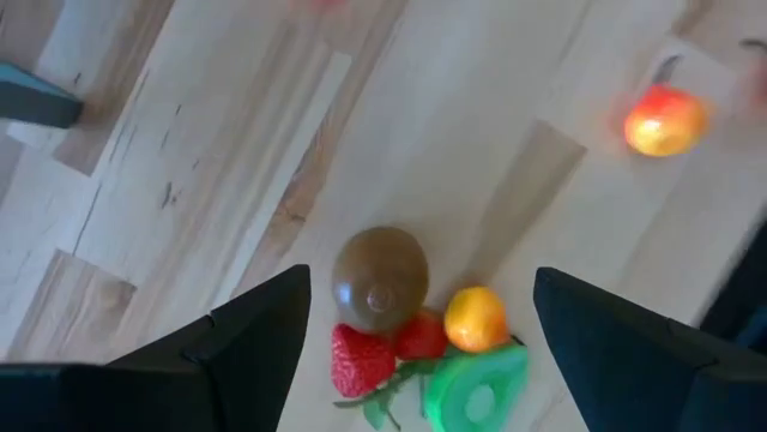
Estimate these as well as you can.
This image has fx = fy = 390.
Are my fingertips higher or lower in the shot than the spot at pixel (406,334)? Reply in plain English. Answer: In the shot, the fingertips appear higher than the spot at pixel (406,334).
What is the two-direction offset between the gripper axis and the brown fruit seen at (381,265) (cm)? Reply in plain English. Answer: The sideways and vertical offset from the gripper's axis to the brown fruit seen at (381,265) is 1.2 cm left and 2.4 cm down.
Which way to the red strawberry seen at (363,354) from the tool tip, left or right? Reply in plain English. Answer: In the photo, the red strawberry seen at (363,354) is found to the left of the gripper.
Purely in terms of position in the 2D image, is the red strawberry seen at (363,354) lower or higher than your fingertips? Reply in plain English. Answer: In the 2D image, the red strawberry seen at (363,354) appears lower than the fingertips.
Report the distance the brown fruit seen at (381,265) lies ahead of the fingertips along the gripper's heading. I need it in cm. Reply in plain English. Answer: The approach depth from the fingertips to the brown fruit seen at (381,265) is about 6.1 cm.
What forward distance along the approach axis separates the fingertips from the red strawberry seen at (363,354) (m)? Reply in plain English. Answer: In the gripper's forward direction, the gap from the tips to the red strawberry seen at (363,354) measures 0.052 m.
